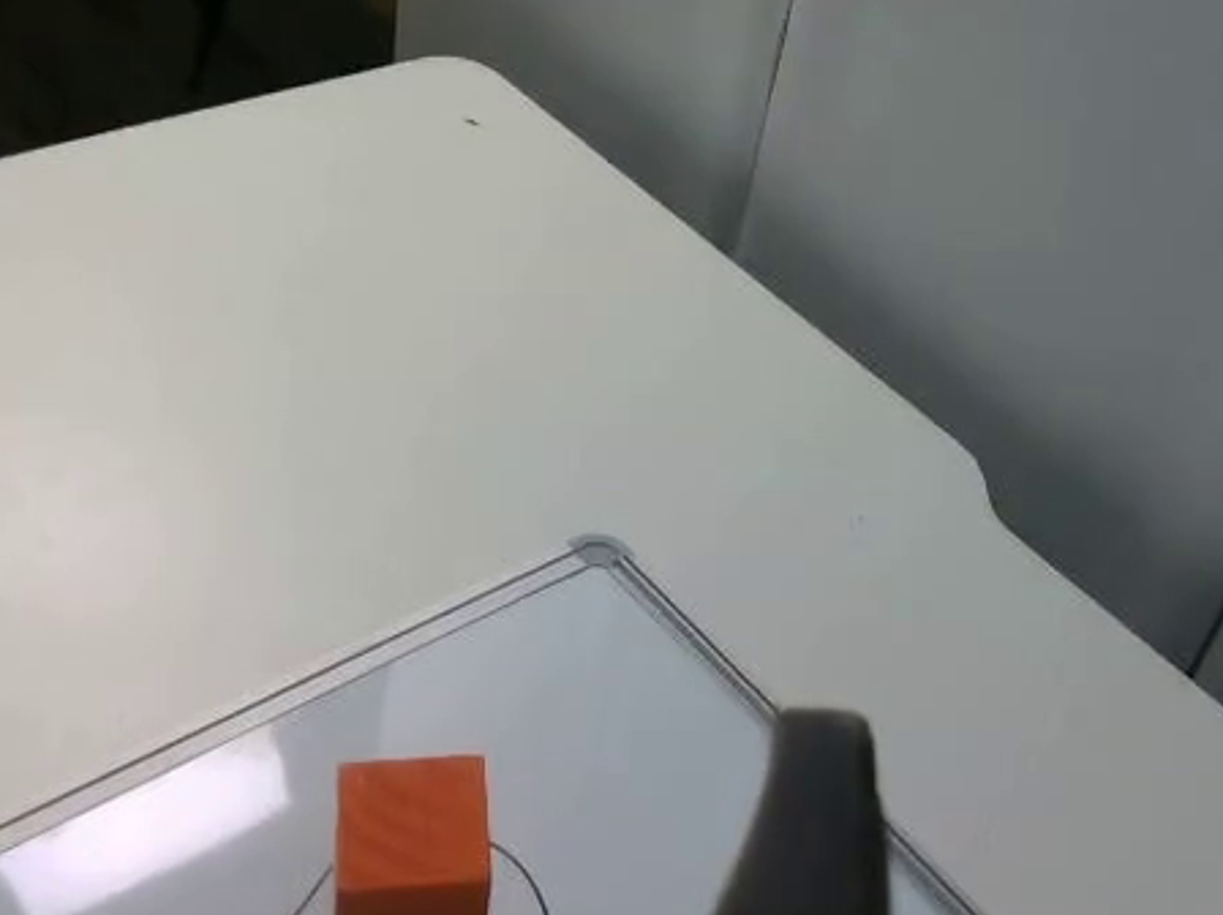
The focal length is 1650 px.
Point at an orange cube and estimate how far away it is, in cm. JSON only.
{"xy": [409, 826], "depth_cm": 54.4}
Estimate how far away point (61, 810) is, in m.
0.642
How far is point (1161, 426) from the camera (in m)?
0.883
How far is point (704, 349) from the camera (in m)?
0.958
